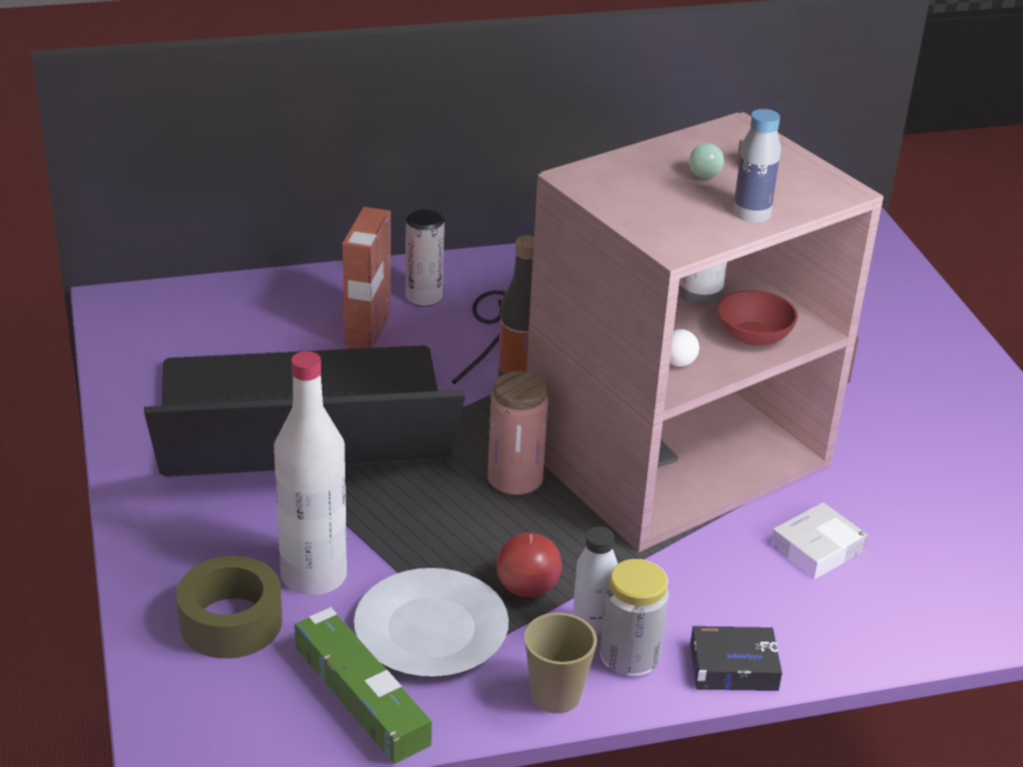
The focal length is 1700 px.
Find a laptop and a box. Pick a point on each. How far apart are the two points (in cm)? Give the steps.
Laptop: at (260, 422), depth ≈ 194.1 cm
Box: at (364, 685), depth ≈ 176.7 cm
Gap across the image ≈ 30.1 cm
Depth gap = 194.1 - 176.7 = 17.4 cm
Total distance = sqrt(gap across the image^2 + depth gap^2) = sqrt(30.1^2 + 17.4^2) = 34.8 cm
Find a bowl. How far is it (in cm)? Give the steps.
Position in the image: (756, 317)
Edge pixels: (719, 318), (797, 318)
Apparent span = 797 - 719 = 78 px
Physical span ≈ 9.2 cm
Distance = focal length * physical span / apparent span = 1700 * 9.2 / 78 = 200.5 cm
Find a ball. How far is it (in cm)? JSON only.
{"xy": [683, 348], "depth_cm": 194.1}
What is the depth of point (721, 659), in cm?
183.3
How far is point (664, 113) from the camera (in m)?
2.51
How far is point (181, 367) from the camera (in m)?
2.25
